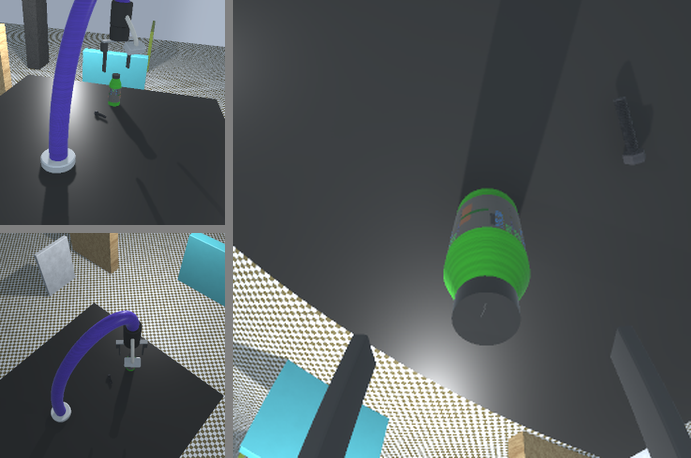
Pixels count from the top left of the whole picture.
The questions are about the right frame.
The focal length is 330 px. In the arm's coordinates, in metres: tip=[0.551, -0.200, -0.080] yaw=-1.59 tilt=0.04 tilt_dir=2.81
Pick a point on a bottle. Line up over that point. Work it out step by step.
Bottle: pixel (486, 268)
Going straight down, the gripper lands at: (492, 319)
Offset right in the picture ≈ -0.002 m
Offset up in the picture ≈ 0.015 m
Picture right, in the arm's axes = (cos(yaw), sin(yaw)) = (cos(-1.59), sin(-1.59)) = (-0.019, -1.000)
Picture up, in the arm's axes = (-sin(yaw), cos(yaw)) = (1.000, -0.019)
Move = offset right · picture right + offset up · picture up = -0.002 · (-0.019, -1.000) + 0.015 · (1.000, -0.019) = (0.015, 0.002) m
Goal = tip + move = (0.551, -0.200) + (0.015, 0.002) = (0.566, -0.198) m
Length of the move = √(0.015² + 0.002²) = 0.015 m
Already lined up (within 0.02 m)? 0.015 < 0.02, so yes
